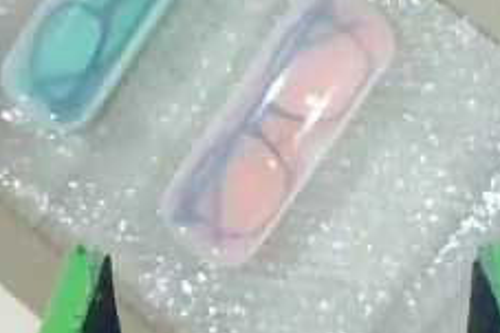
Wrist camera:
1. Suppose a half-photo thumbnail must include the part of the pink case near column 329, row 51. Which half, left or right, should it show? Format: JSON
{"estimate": "right"}
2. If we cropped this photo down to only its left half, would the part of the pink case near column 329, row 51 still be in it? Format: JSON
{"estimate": "no"}
